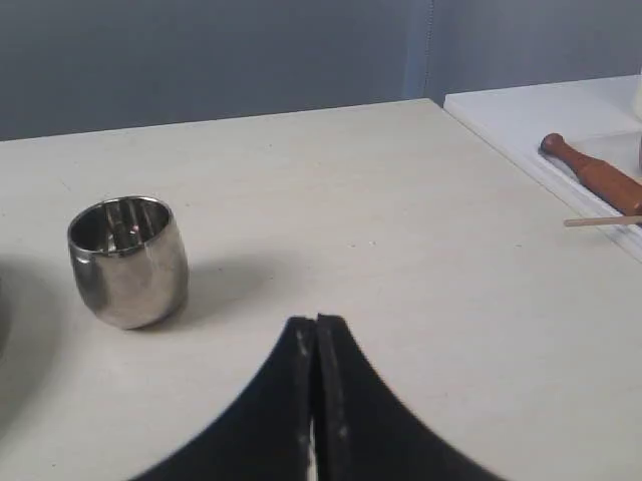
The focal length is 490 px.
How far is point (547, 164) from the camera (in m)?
0.526
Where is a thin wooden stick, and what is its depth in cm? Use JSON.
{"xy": [627, 219], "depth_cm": 43.5}
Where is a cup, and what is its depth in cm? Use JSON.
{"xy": [130, 286], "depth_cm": 32.4}
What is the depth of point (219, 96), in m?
0.889
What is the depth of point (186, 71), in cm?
85.4
